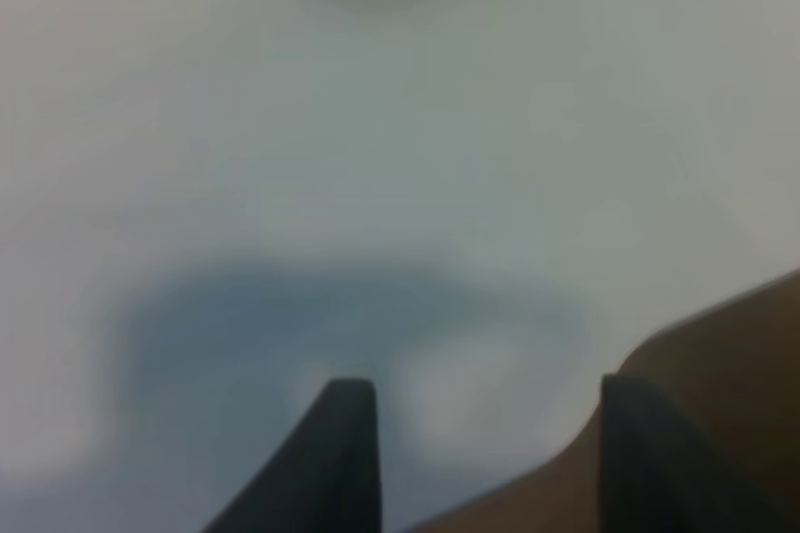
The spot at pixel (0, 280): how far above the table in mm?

0 mm

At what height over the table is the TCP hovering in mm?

207 mm

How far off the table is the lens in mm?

333 mm

